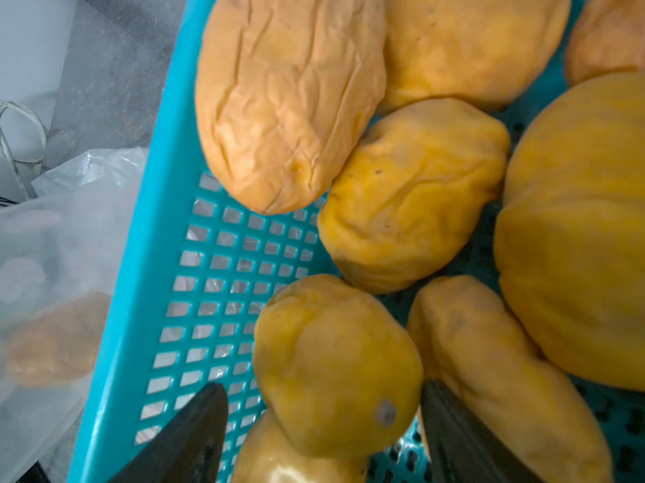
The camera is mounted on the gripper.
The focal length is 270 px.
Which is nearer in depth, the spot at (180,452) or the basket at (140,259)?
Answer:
Pretty sure it's the spot at (180,452).
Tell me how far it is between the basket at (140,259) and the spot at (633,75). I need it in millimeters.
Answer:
Looks like 174mm.
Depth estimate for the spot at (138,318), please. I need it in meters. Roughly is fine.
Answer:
About 0.11m.
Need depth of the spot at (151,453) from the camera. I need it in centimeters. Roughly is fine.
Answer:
6cm.
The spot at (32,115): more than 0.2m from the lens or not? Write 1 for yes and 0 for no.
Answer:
1
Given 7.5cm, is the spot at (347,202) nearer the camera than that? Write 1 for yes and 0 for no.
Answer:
0
